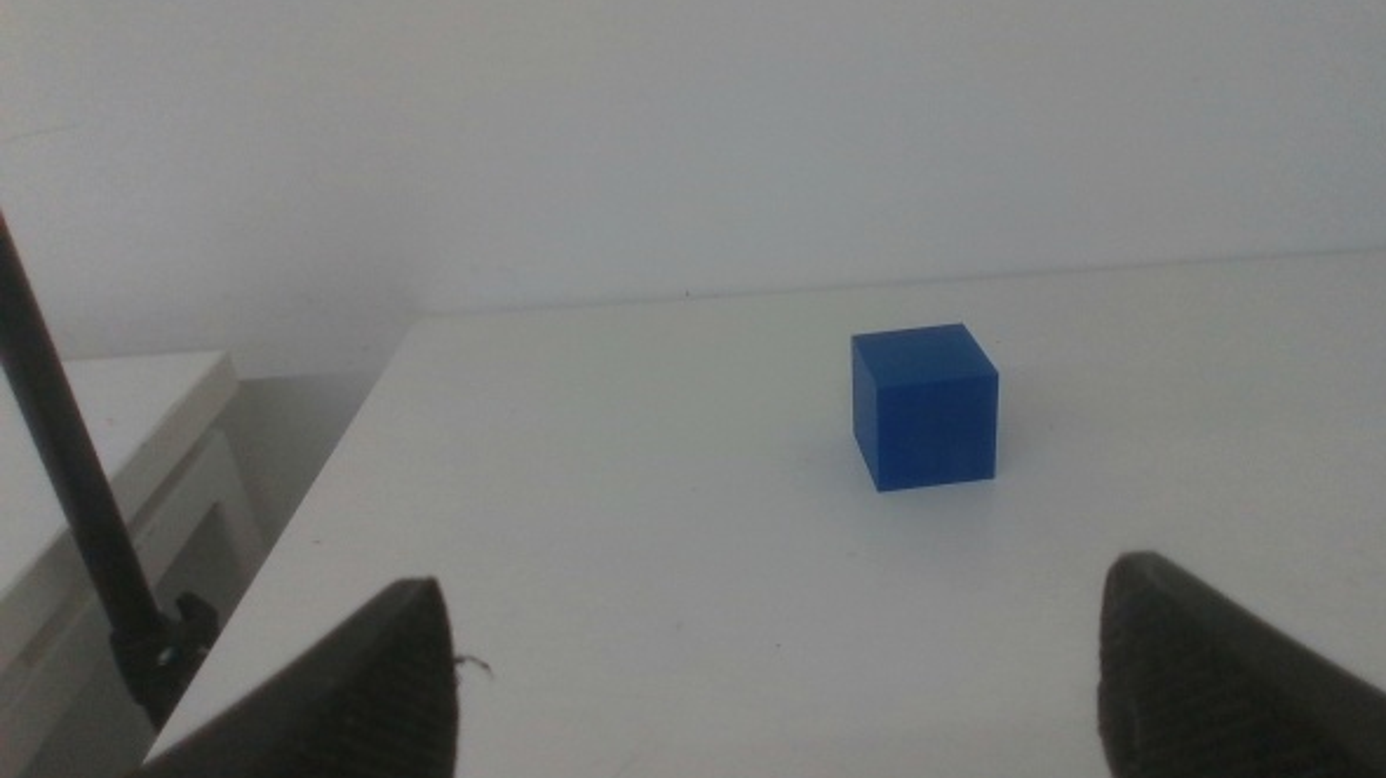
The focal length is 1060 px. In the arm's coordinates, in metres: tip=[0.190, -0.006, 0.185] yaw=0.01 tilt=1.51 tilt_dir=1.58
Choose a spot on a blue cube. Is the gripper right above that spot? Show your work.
Blue cube: at (922, 407)
Going straight down, the gripper lands: below the image
Offset right in the image ≈ 0.056 m
Offset up in the image ≈ 0.281 m
Image right, in the arm's axes = (cos(yaw), sin(yaw)) = (cos(0.01), sin(0.01)) = (1.000, 0.010)
Image up, in the arm's axes = (-sin(yaw), cos(yaw)) = (-0.010, 1.000)
Move = offset right × image right + offset up × image up = 0.056 × (1.000, 0.010) + 0.281 × (-0.010, 1.000) = (0.053, 0.282) m
Goal = tip + move = (0.190, -0.006) + (0.053, 0.282) = (0.243, 0.276) m
Distance to move = √(0.053² + 0.282²) = 0.287 m
Lined up (within 0.02 m)? 0.287 ≥ 0.02, so no
